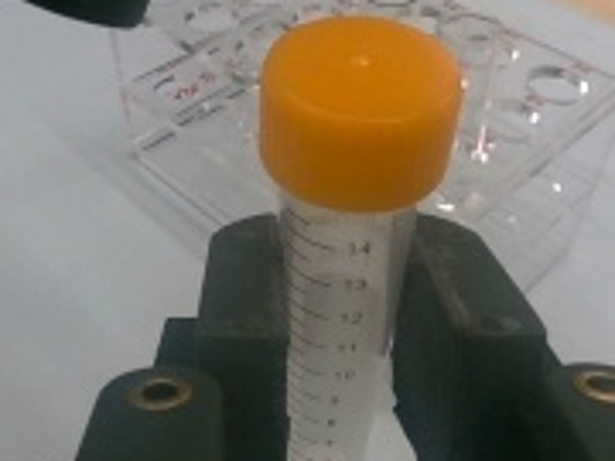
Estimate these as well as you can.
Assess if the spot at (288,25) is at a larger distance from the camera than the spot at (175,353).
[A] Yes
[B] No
[A] Yes
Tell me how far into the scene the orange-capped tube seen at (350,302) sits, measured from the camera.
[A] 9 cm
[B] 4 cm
[A] 9 cm
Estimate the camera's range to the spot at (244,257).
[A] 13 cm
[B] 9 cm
[B] 9 cm
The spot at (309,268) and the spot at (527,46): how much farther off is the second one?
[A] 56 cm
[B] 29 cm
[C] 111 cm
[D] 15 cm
[D] 15 cm
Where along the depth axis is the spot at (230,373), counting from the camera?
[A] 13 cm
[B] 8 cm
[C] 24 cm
[B] 8 cm
